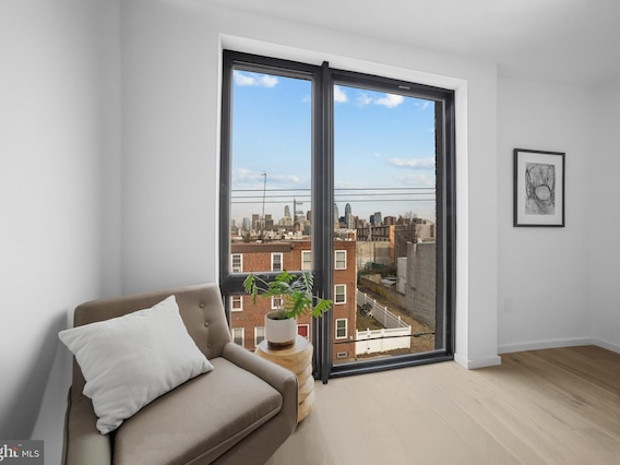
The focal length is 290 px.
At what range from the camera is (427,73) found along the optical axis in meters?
2.28

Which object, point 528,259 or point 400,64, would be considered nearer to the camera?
point 400,64

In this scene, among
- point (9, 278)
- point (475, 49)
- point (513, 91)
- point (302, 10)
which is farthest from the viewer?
point (513, 91)

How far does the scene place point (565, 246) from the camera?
281 centimetres

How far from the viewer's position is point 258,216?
215cm

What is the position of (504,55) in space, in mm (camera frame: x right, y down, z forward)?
(1580, -1435, 2323)

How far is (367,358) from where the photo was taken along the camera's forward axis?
2.35 meters

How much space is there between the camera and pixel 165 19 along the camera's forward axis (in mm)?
1808

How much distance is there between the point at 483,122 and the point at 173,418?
111 inches

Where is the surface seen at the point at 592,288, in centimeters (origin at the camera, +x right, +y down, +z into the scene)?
(284, 57, 286)

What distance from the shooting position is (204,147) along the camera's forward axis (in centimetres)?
186

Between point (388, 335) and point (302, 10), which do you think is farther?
point (388, 335)

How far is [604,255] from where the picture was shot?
2.76 metres

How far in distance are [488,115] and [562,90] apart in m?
1.13

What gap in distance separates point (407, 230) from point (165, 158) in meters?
1.89

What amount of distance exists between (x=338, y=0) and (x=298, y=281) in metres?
1.77

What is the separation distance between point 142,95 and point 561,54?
124 inches

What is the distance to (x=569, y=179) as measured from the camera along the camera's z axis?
281 centimetres

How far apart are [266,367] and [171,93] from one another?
168 centimetres

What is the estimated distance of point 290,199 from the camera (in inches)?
86.9

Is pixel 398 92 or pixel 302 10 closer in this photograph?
pixel 302 10

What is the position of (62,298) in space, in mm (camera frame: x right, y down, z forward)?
(-1131, 303, 1370)

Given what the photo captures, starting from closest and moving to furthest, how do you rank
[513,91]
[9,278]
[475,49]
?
[9,278] < [475,49] < [513,91]
